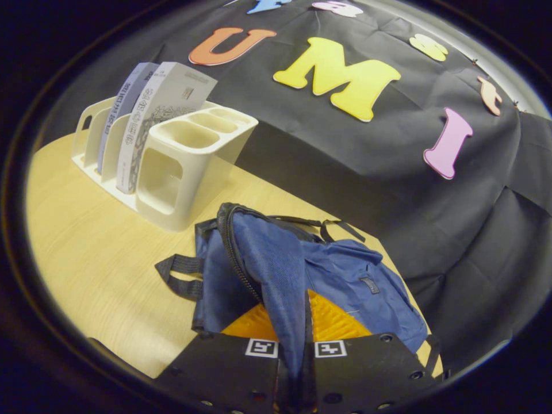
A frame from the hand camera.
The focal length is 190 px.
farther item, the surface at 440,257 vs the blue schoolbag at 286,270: the surface at 440,257
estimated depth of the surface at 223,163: 304mm
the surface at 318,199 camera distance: 625mm
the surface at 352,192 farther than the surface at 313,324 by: 500mm
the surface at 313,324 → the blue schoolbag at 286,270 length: 46mm
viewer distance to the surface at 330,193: 603mm
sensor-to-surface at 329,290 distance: 224mm
